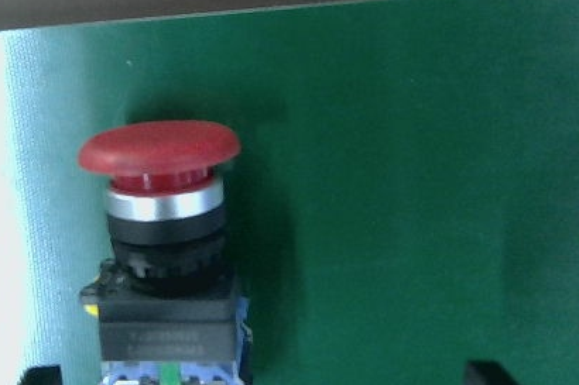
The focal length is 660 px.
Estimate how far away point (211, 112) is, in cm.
17.7
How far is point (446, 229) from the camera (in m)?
0.17
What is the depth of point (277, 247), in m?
0.18
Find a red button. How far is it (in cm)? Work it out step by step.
Pixel: (153, 157)
Endpoints: (79, 161), (237, 152)
Span in pixels = √((237 - 79)² + (161 - 152)²) = 158 px
True span ≈ 3.9 cm
Distance from the camera = focal length · true span / span in pixels = 660 · 3.9 / 158 = 16.3 cm
